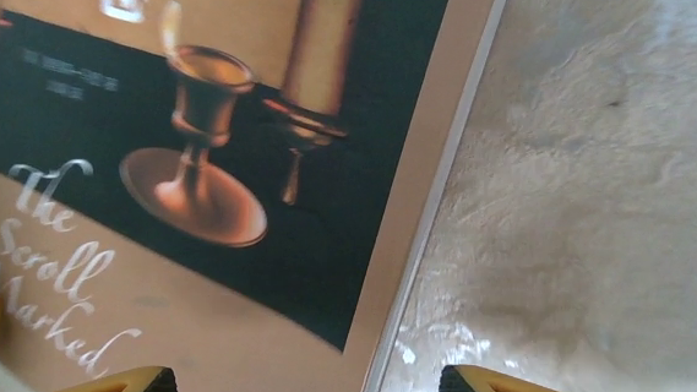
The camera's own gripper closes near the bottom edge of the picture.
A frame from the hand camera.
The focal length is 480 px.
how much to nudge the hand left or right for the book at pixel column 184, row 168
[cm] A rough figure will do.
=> left: 3
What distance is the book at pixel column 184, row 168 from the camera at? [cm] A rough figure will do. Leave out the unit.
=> 11
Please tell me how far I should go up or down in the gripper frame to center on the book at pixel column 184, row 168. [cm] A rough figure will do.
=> up: 3
